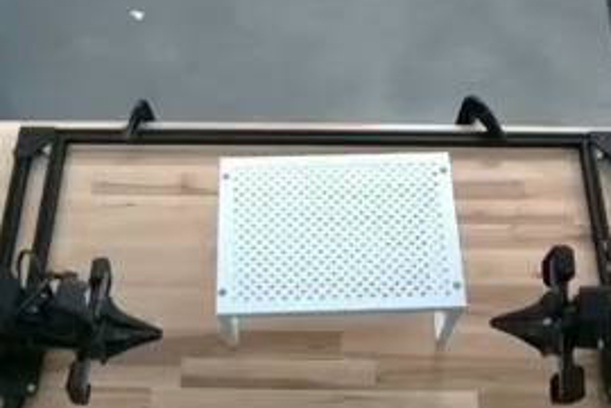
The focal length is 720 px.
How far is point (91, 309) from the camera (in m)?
0.89
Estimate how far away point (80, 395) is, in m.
0.83
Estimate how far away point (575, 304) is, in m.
0.86
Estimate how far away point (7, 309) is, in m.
0.79
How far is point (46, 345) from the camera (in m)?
0.87
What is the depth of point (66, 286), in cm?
82.7
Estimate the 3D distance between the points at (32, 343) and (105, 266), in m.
0.13
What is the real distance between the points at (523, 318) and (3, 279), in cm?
60.6
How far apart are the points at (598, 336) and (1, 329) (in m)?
0.67
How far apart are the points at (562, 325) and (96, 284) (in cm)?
58.2
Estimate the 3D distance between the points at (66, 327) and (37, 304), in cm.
6.2
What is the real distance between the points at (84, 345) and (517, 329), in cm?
51.7
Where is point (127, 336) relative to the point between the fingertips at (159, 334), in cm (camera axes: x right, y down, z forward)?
-3.5, 0.1, -2.0
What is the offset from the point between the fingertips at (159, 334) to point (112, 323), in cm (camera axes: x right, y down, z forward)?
-5.7, -1.5, -0.8
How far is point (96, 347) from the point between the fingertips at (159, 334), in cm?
8.0
